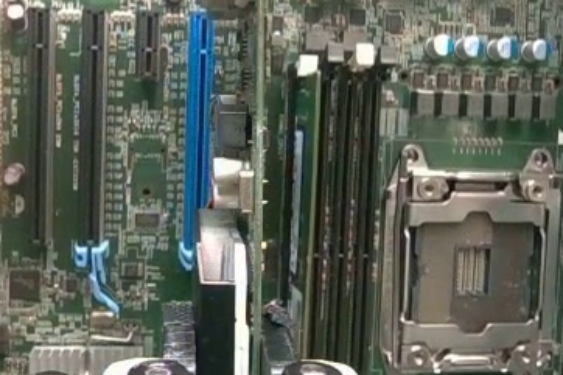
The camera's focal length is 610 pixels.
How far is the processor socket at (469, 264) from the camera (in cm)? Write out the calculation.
True size ≈ 8.3 cm
Edges: (466, 370), (473, 171)
Apparent size = sqrt((473 - 466)^2 + (370 - 171)^2) = 199 px
Depth = focal length * true size / apparent size = 610 * 8.3 / 199 = 25.4 cm
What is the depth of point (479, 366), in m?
0.252
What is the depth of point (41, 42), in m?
0.231
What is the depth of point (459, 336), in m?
0.252
